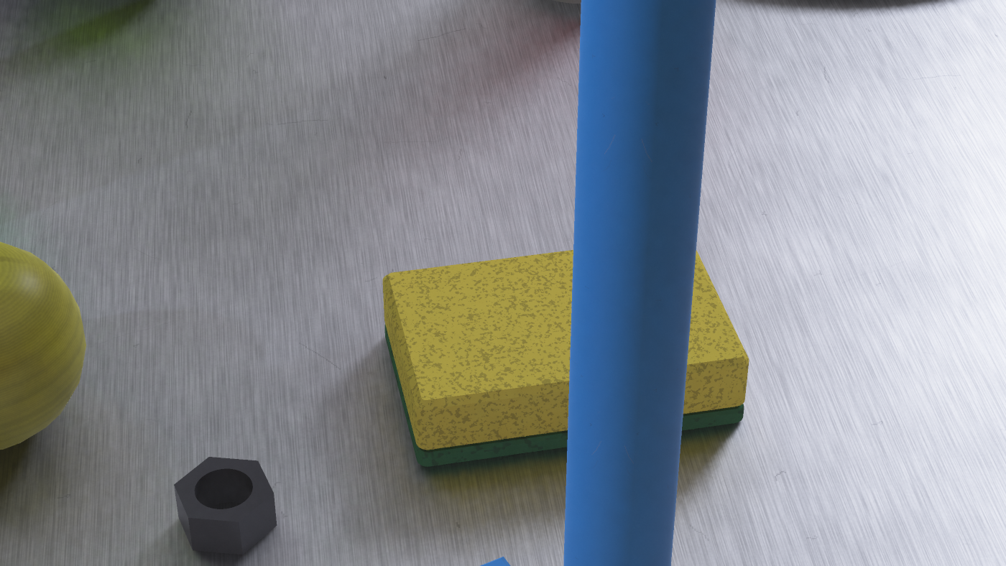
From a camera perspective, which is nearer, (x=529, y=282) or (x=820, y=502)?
(x=820, y=502)

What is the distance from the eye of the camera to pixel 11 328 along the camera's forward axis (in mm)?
563

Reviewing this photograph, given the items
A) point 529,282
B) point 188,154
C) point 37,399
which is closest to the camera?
point 37,399

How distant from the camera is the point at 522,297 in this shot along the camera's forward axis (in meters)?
0.616

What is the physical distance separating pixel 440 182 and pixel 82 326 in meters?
0.168

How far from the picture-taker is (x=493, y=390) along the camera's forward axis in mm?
580

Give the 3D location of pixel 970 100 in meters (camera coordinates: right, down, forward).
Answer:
(0.182, -0.071, 0.756)

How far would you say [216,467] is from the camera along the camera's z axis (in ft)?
1.875

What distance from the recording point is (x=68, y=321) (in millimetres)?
579

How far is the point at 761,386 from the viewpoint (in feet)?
2.040

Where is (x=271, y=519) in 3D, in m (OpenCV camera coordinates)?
(-0.068, 0.069, 0.567)

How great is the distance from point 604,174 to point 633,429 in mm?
62

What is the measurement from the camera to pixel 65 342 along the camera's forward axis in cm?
57.7

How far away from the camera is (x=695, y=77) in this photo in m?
0.351

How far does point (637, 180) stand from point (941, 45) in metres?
0.461

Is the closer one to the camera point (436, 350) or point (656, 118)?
point (656, 118)

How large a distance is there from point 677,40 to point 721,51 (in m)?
0.448

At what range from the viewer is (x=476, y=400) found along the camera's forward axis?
0.579m

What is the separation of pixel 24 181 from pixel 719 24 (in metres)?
0.288

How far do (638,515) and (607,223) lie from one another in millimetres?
77

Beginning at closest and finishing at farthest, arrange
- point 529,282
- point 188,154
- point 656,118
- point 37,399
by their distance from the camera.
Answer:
point 656,118, point 37,399, point 529,282, point 188,154

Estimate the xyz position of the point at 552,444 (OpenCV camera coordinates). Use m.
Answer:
(0.015, 0.049, 0.595)
